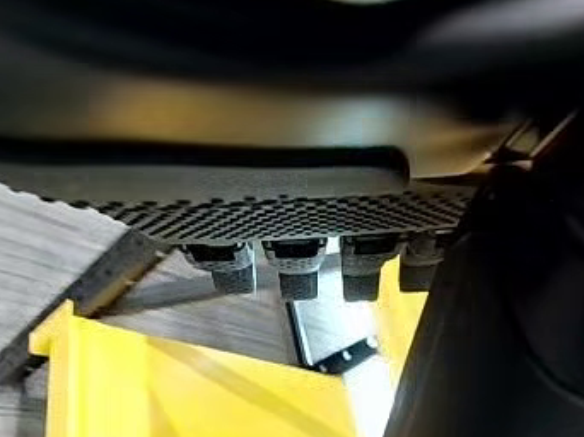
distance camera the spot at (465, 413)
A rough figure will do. 0.06 m, roughly.
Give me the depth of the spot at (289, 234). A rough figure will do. About 0.10 m from the camera.
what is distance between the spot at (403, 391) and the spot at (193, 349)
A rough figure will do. My estimate is 0.69 m.
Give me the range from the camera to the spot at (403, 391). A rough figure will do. Its depth is about 0.08 m.
